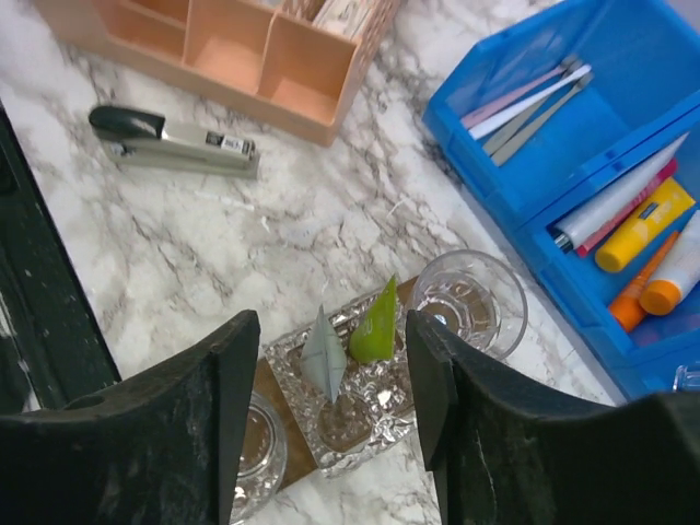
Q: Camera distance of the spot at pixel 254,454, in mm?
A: It's about 338 mm away.
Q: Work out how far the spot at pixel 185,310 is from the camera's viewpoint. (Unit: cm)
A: Looks like 39.7 cm.
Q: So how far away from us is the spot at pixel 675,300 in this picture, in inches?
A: It's roughly 14.8 in from the lens.
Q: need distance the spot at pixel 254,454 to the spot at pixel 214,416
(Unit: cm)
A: ~27.1 cm
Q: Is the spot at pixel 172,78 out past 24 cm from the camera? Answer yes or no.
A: yes
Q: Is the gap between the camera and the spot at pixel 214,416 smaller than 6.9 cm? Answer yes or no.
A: no
